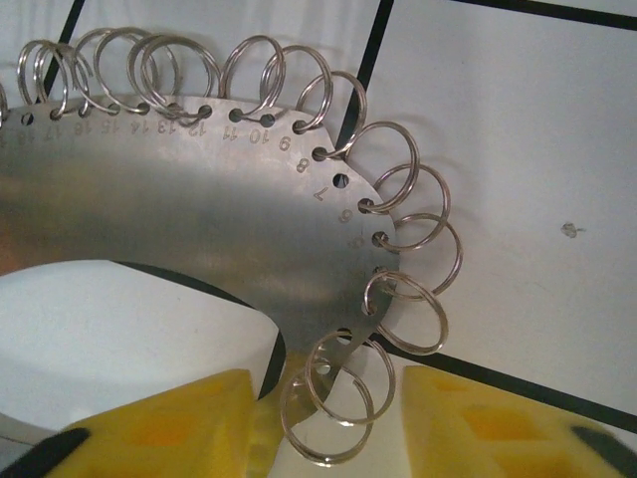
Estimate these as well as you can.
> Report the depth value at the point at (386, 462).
About 3.8 in
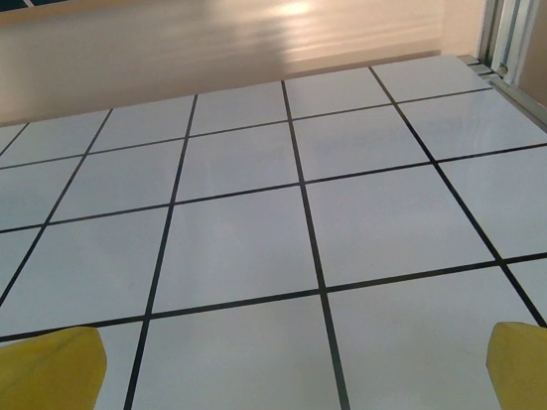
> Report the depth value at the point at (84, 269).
About 10.3 in
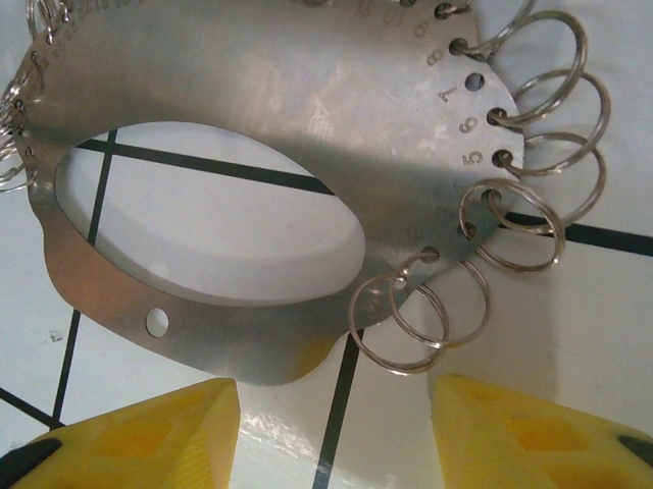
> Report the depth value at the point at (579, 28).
About 3.4 in
